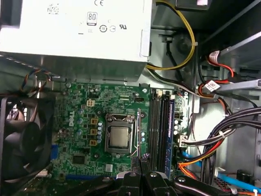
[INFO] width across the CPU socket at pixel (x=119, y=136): 44 millimetres
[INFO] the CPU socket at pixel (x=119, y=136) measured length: 67 millimetres
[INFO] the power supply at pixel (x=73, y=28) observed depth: 139 millimetres
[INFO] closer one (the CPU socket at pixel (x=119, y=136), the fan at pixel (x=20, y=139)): the fan
